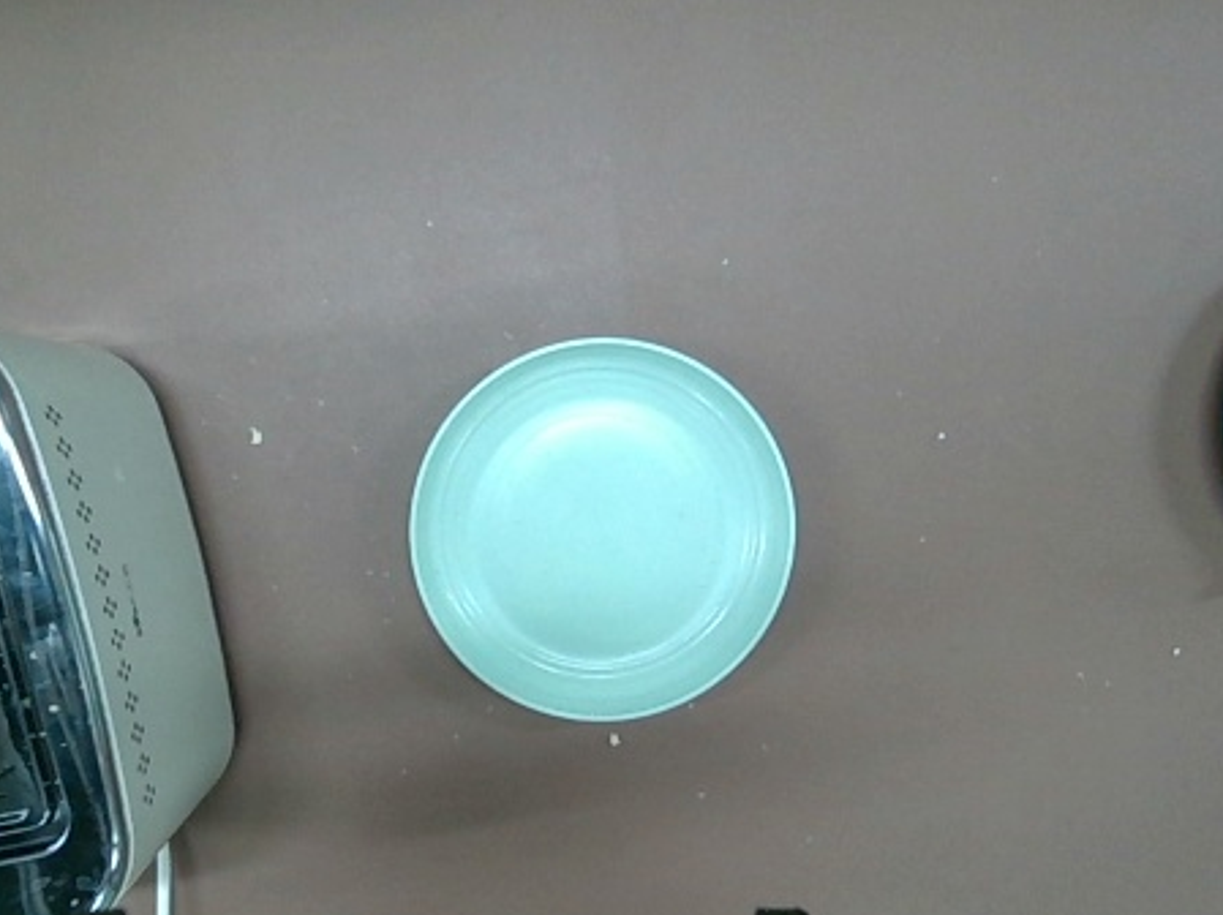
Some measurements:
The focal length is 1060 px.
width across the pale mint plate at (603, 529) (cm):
19.9
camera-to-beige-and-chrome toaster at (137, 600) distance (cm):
45.1
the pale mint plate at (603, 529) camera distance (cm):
56.0
